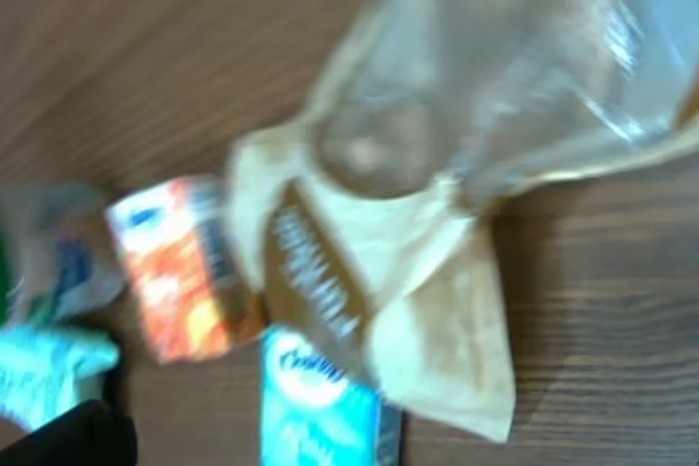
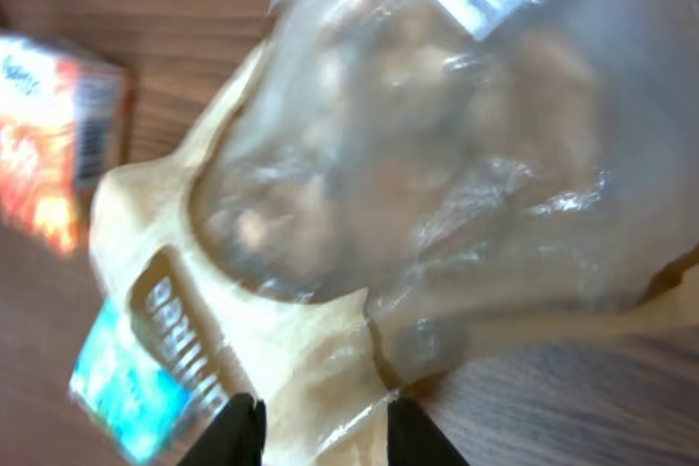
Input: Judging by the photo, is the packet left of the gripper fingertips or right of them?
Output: left
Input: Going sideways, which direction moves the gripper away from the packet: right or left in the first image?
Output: left
